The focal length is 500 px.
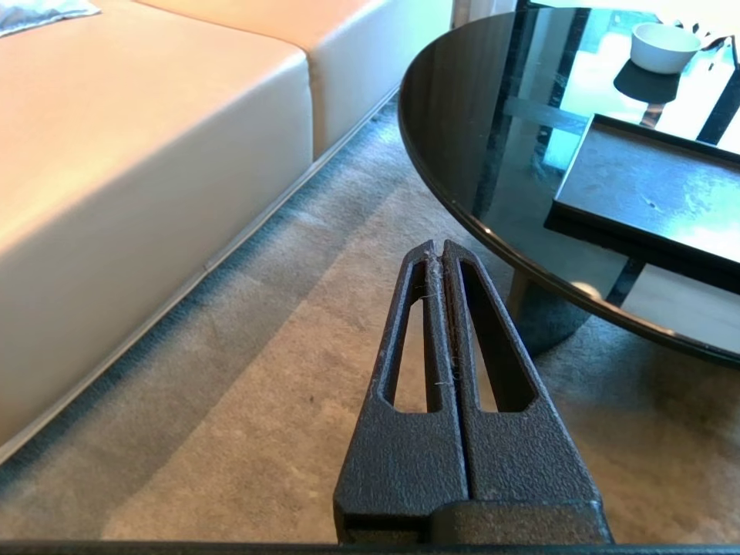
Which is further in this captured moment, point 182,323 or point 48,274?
point 182,323

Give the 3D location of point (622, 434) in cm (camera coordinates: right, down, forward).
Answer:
(44.6, 27.7, 85.5)

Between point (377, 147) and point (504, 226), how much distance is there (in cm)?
95.4

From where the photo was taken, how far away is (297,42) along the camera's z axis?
98.2 cm

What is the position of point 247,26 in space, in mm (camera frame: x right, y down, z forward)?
(-241, -497, 1013)

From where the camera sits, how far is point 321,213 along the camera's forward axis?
1277mm

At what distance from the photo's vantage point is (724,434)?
855 millimetres

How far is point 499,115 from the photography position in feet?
2.434

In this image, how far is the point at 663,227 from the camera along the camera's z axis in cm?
56.3

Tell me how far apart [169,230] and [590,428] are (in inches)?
30.81

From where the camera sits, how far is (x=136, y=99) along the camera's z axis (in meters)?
0.766

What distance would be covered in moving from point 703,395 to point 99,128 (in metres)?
1.108

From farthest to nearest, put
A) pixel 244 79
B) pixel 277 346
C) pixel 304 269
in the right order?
pixel 304 269 > pixel 277 346 > pixel 244 79

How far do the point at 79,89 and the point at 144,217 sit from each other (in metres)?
0.237

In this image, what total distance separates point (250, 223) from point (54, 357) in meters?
0.428

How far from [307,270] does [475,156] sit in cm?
56.9

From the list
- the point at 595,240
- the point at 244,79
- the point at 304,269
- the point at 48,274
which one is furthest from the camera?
the point at 304,269

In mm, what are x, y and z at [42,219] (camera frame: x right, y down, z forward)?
(-377, -67, 597)

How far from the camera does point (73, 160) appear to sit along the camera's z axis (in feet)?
2.160

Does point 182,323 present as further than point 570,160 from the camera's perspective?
Yes

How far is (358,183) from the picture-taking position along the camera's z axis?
135.2cm

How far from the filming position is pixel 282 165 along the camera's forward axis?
40.77 inches
